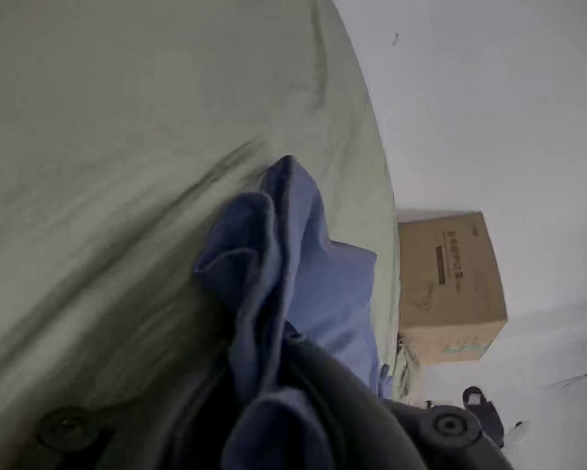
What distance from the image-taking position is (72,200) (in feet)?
0.203

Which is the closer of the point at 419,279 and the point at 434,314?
the point at 434,314

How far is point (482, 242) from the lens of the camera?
107.4 centimetres

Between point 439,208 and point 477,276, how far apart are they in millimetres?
402

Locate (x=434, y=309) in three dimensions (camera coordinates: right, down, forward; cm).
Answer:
(59.9, 31.5, 98.7)

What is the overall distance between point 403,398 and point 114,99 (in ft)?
3.734

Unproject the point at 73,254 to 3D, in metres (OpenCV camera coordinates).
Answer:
(-0.067, 0.008, 0.062)

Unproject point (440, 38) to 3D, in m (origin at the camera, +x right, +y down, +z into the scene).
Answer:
(0.539, -0.652, 0.648)

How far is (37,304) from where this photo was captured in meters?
0.049

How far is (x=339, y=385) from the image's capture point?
67 mm

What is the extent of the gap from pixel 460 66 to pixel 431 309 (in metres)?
0.945

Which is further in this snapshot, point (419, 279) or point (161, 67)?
point (419, 279)

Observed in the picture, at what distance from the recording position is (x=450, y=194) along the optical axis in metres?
1.145

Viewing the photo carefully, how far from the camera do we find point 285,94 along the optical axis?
211 mm

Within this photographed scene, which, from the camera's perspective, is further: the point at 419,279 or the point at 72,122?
the point at 419,279

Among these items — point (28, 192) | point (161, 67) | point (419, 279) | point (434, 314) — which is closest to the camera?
point (28, 192)

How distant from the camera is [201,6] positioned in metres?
0.116

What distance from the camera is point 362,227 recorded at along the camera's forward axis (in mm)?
442

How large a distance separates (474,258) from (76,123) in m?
1.355

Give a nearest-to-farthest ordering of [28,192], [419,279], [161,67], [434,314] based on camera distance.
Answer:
[28,192]
[161,67]
[434,314]
[419,279]

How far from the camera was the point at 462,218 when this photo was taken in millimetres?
1212

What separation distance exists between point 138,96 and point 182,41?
5.1 centimetres
